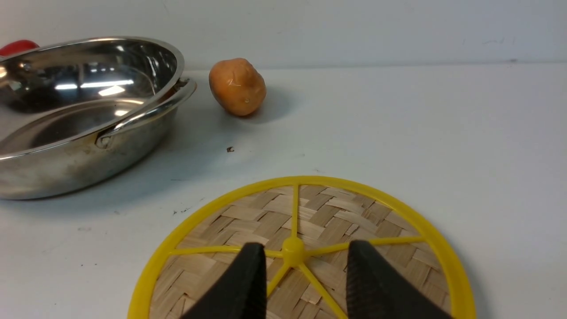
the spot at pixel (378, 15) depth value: 52 cm
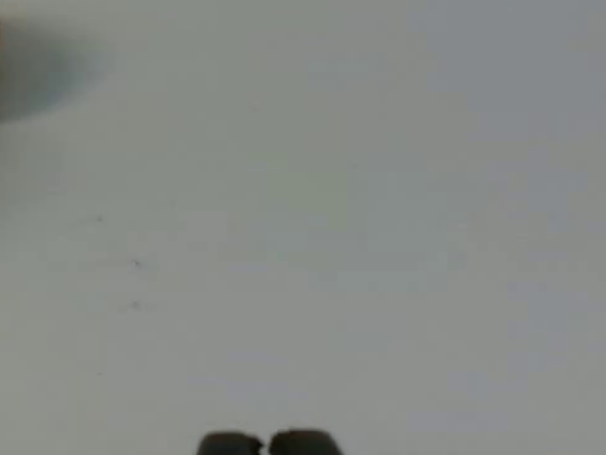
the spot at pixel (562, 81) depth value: 49 cm
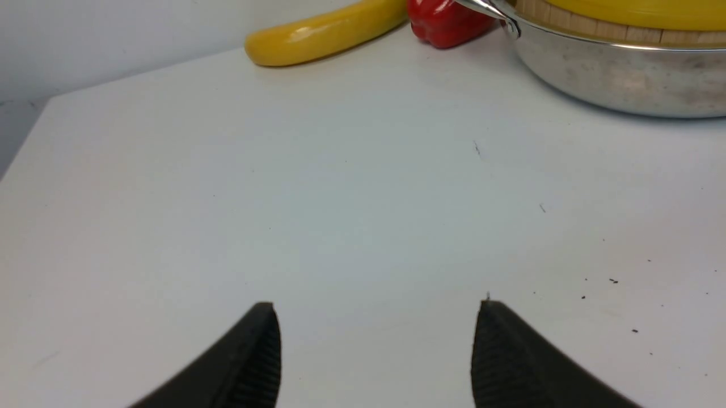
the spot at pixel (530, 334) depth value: 10 cm
